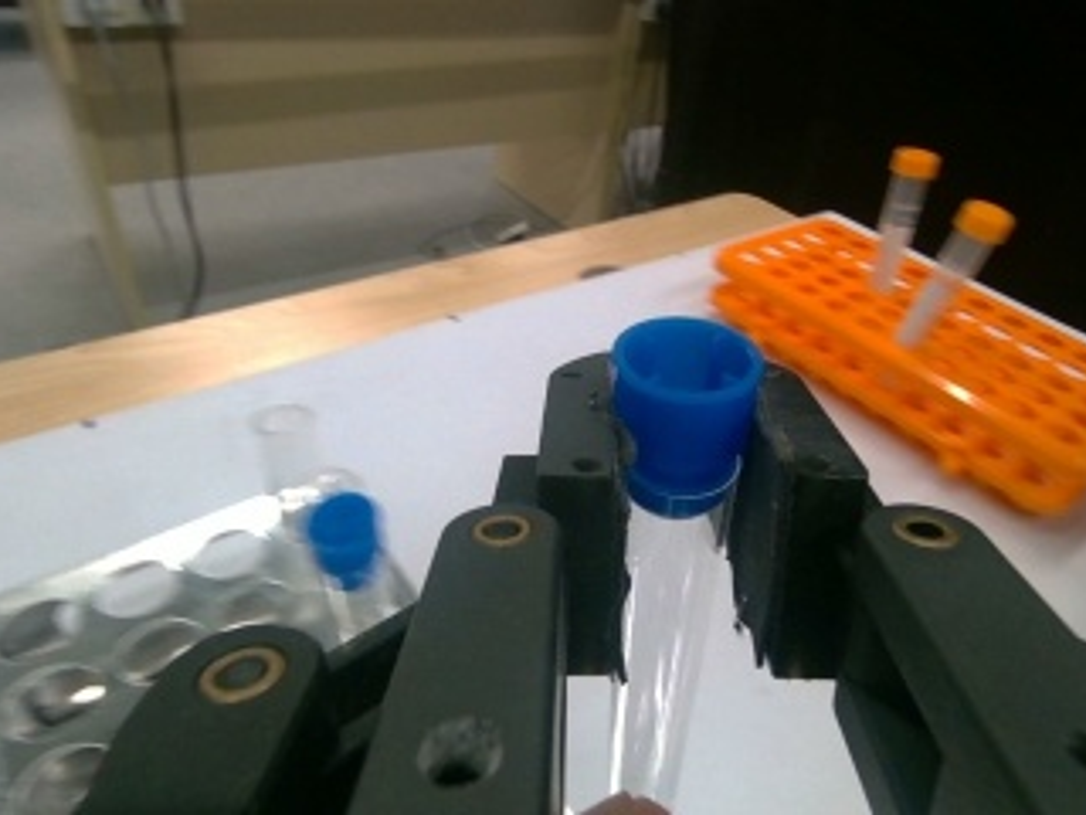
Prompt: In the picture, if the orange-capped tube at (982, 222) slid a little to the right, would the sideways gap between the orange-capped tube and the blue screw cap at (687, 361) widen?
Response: yes

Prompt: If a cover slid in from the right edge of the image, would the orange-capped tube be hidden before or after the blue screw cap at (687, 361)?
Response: before

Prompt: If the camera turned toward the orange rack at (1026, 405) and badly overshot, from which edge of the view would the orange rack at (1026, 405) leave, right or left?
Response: left

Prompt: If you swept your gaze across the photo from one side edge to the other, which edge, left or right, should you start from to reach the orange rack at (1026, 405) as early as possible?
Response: right

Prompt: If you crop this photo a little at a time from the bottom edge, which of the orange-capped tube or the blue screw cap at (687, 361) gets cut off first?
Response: the blue screw cap

